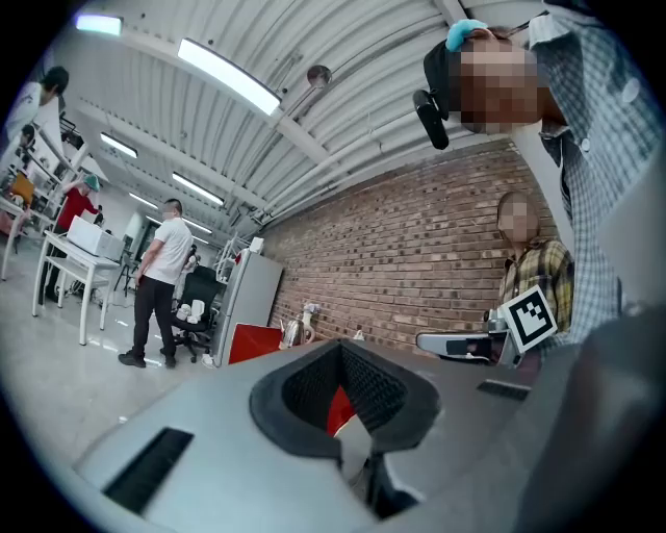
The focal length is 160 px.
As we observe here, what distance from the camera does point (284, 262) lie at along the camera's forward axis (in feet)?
7.422

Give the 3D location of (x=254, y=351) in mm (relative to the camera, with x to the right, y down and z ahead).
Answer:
(-502, 533, 835)

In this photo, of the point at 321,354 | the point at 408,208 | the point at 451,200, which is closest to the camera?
the point at 321,354

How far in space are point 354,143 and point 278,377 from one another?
170.8 centimetres

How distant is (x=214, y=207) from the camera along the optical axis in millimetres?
3612

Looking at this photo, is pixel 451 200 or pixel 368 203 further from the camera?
pixel 368 203

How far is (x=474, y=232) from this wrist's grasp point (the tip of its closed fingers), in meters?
1.125

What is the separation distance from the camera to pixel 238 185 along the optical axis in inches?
103.83

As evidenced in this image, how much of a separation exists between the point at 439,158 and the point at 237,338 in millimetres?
2303

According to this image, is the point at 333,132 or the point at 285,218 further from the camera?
the point at 285,218

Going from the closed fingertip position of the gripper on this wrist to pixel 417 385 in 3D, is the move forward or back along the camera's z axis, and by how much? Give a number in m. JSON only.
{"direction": "back", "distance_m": 0.056}

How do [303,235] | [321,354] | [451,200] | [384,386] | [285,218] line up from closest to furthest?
1. [384,386]
2. [321,354]
3. [451,200]
4. [303,235]
5. [285,218]

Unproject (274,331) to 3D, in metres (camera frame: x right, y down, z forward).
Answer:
(-0.564, 0.610, 1.318)

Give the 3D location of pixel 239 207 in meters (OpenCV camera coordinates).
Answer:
(-2.242, -1.333, 3.225)

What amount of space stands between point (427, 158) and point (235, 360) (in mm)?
2402

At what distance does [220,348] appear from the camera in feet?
4.663

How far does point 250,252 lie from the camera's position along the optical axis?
177.4 cm

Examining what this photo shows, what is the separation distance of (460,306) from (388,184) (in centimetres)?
126.1

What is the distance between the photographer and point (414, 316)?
0.889 meters

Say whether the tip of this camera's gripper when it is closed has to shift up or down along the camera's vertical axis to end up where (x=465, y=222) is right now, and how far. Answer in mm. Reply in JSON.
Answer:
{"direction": "up", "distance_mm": 333}

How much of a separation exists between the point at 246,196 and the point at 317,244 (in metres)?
2.164

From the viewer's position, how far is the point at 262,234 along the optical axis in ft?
11.778

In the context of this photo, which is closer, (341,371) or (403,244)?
(341,371)

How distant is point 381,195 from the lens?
1445 mm

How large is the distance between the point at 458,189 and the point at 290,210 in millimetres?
2681

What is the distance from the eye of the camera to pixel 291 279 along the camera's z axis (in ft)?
6.434

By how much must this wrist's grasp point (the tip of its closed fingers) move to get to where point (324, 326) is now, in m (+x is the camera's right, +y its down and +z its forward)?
(-0.114, 0.494, 1.232)
